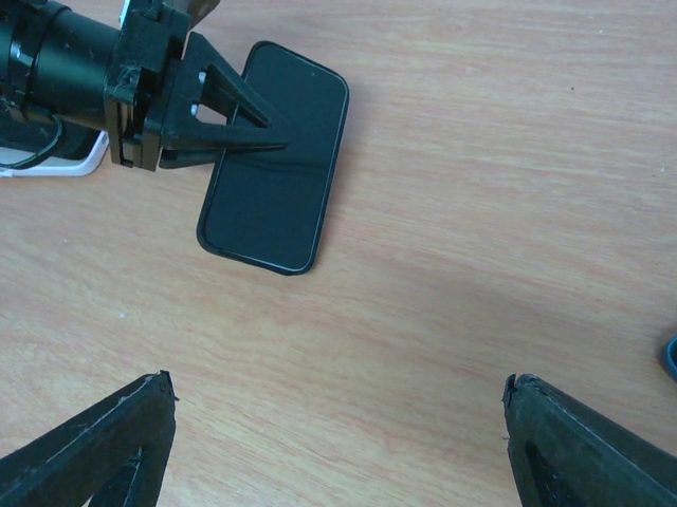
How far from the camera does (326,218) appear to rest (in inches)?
11.46

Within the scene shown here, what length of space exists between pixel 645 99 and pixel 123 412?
0.350m

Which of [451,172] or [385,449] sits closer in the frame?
[385,449]

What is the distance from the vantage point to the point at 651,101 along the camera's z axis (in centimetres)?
27.9

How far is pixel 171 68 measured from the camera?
220 mm

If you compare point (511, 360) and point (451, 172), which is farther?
point (451, 172)

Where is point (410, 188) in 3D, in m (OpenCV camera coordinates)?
(0.052, -0.043, 0.287)

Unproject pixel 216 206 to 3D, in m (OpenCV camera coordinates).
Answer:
(-0.072, -0.027, 0.251)

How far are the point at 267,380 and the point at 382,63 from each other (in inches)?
10.72

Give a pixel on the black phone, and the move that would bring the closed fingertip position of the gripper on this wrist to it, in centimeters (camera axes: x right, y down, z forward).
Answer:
(277, 201), offset (-3.7, -6.5, 17.0)

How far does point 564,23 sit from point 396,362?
0.997ft

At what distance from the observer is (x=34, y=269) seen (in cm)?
32.8

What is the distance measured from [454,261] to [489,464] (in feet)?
0.367

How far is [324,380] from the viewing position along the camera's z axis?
0.239m

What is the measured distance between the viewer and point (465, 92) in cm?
31.8

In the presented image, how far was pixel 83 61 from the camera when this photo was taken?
0.206 meters

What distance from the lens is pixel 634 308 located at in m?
0.220
